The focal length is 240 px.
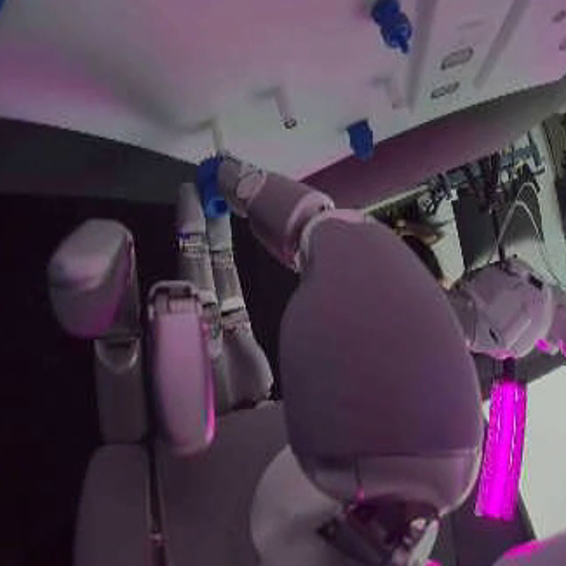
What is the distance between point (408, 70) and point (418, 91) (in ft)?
0.092

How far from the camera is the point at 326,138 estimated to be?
0.637 feet

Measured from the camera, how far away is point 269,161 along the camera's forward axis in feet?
0.655

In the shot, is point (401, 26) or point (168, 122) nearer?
point (401, 26)

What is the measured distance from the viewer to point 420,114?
0.179 meters

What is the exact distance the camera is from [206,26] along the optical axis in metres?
0.066

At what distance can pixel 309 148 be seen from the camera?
205mm

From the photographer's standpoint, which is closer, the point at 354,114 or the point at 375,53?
the point at 375,53

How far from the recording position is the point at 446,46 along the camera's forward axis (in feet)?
0.304

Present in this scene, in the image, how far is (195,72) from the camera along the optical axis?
0.278 feet

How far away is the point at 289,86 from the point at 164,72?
0.070 metres

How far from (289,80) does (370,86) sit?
6.2 centimetres

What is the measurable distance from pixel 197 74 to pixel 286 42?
43 mm

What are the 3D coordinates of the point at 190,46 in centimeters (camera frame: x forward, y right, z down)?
(7.1, -3.6, -7.6)

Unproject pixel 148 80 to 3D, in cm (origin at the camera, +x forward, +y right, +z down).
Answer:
(7.7, -5.7, -7.0)

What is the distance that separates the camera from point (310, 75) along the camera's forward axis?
0.368ft

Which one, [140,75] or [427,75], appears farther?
[427,75]

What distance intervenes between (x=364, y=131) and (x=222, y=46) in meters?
0.140

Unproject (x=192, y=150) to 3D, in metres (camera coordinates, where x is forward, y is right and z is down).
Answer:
(0.140, -0.060, -0.070)

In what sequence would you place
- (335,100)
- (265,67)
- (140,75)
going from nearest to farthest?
(140,75) < (265,67) < (335,100)

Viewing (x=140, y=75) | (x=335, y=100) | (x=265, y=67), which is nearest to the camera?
(x=140, y=75)

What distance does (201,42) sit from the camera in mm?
72

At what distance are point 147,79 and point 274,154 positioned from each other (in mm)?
128
